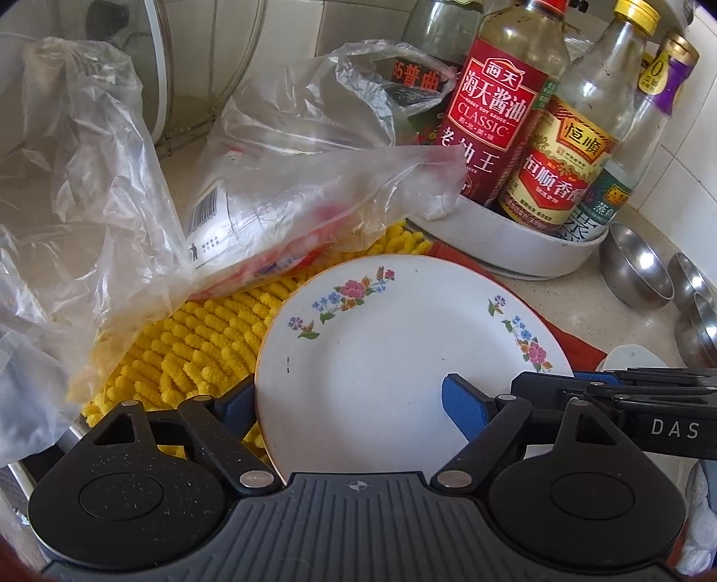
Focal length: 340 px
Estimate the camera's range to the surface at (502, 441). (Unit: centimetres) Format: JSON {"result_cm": 7.3}
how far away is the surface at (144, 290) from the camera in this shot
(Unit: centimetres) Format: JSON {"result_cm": 14.1}
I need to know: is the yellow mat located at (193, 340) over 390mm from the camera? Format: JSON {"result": false}
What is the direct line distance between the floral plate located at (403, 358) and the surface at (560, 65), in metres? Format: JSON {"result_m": 0.202}
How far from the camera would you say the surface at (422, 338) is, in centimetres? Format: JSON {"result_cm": 16.8}
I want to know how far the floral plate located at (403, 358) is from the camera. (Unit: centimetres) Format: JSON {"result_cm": 16.2}
